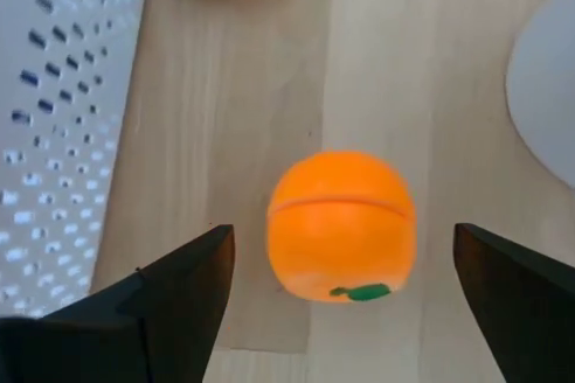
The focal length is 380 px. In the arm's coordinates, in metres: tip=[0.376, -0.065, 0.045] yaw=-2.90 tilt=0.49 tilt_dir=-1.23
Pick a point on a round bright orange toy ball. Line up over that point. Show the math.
Round bright orange toy ball: pixel (341, 225)
Going straight down, the gripper lands at: (342, 236)
Offset right in the picture ≈ 0.000 m
Offset up in the picture ≈ 0.003 m
Picture right, in the arm's axes = (cos(yaw), sin(yaw)) = (cos(-2.90), sin(-2.90)) = (-0.971, -0.239)
Picture up, in the arm's axes = (-sin(yaw), cos(yaw)) = (0.239, -0.971)
Move = offset right × picture right + offset up × picture up = 0.000 × (-0.971, -0.239) + 0.003 × (0.239, -0.971) = (0.001, -0.003) m
Target = tip + move = (0.376, -0.065) + (0.001, -0.003) = (0.377, -0.068) m
Distance to move = √(0.001² + (-0.003)²) = 0.003 m
Lined up before moving (within 0.02 m)? 0.003 < 0.02, so yes
